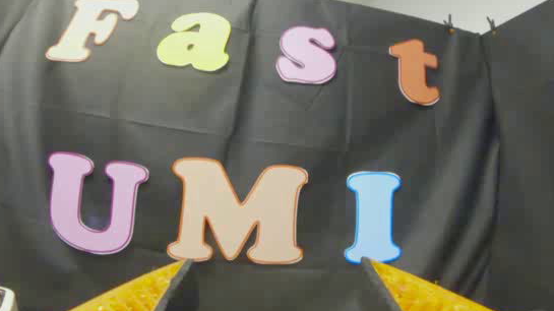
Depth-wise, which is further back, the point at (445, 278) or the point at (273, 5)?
The point at (273, 5).
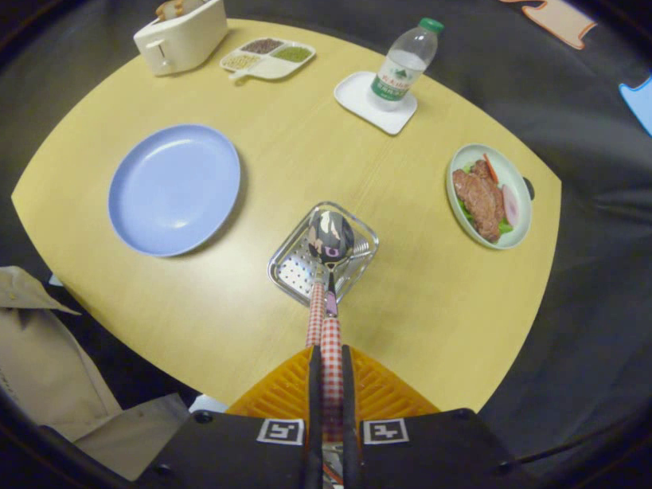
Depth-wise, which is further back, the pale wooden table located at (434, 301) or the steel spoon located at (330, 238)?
The pale wooden table.
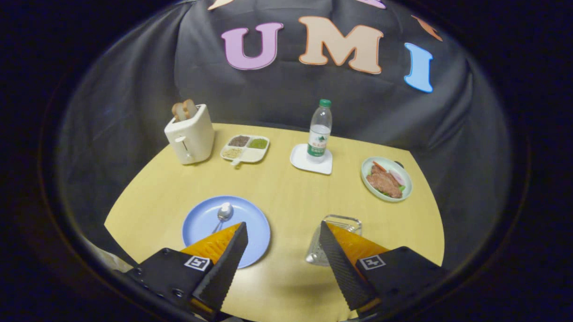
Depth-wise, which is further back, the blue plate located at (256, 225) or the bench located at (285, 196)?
The bench.
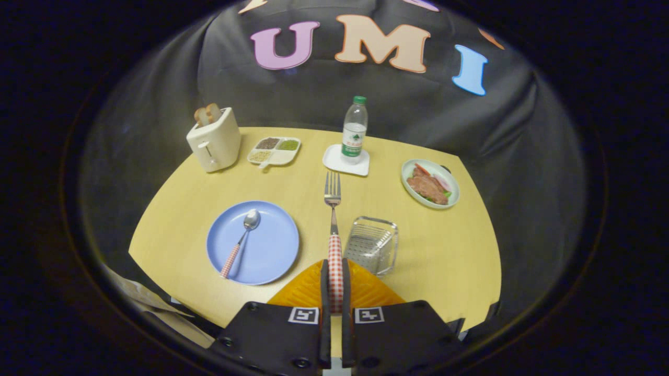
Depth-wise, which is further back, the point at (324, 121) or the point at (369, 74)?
The point at (324, 121).
